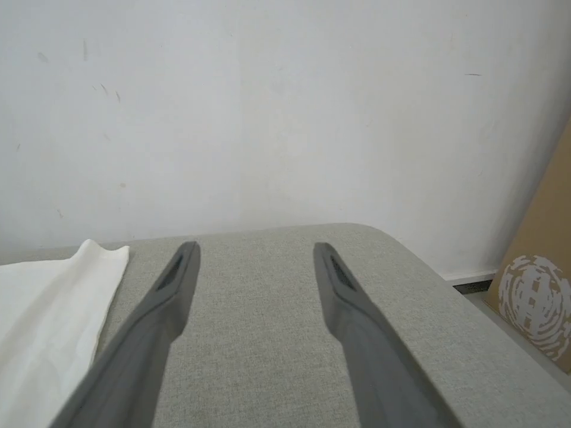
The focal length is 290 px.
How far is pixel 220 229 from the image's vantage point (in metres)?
0.61

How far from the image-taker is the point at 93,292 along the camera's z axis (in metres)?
0.29

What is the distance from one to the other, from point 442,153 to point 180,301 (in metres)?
0.69

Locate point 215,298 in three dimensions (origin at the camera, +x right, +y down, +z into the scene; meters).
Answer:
(-0.075, 0.090, 0.300)

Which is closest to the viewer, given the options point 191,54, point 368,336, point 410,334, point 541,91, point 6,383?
point 368,336

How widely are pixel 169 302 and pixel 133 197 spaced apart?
0.54 metres

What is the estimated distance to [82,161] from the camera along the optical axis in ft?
1.64

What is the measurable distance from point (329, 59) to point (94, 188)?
0.48 meters

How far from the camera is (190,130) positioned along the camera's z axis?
522 millimetres

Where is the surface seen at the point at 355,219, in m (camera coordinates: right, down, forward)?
(0.156, 0.012, 0.675)

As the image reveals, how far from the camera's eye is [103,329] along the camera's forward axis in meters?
0.24

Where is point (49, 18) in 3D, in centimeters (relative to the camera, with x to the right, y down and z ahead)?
(-34.9, -29.3, 41.3)

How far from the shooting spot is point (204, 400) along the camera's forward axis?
0.20m

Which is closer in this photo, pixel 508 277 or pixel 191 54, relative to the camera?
pixel 191 54

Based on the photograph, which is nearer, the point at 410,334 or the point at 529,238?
the point at 410,334

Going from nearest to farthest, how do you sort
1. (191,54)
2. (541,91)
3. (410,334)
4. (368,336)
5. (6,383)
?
(368,336) → (6,383) → (410,334) → (191,54) → (541,91)

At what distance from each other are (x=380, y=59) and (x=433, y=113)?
0.517 ft

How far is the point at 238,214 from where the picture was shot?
1.993 ft

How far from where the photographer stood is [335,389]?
0.22 m

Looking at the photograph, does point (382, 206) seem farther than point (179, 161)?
Yes

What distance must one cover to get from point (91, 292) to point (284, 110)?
425 mm

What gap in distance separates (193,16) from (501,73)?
581 mm

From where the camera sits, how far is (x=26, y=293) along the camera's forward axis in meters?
0.28
